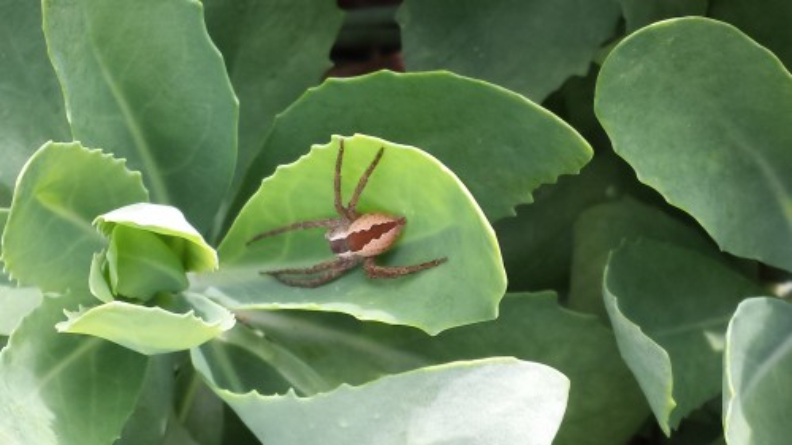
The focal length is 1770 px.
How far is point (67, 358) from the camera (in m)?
0.278
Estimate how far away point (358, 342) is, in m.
0.304
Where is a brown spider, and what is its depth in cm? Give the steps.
Pixel: (349, 239)
Edges: (260, 273), (406, 220)
Apparent size = √((406 − 260)² + (273 − 220)²) = 155 px
Actual size ≈ 2.4 cm
Depth = focal length × actual size / apparent size = 1770 × 2.4 / 155 = 27.4 cm
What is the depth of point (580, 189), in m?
0.333
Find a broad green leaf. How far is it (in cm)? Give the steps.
Pixel: (434, 125)
Edges: (279, 116), (590, 148)
Apparent size = √((590 − 279)² + (148 − 116)²) = 313 px
Actual size ≈ 5.1 cm
Depth = focal length × actual size / apparent size = 1770 × 5.1 / 313 = 28.8 cm
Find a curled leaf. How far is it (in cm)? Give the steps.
Pixel: (152, 323)
Edges: (56, 325), (235, 322)
Apparent size = √((235 − 56)² + (325 − 322)²) = 179 px
Actual size ≈ 2.6 cm
Depth = focal length × actual size / apparent size = 1770 × 2.6 / 179 = 25.7 cm
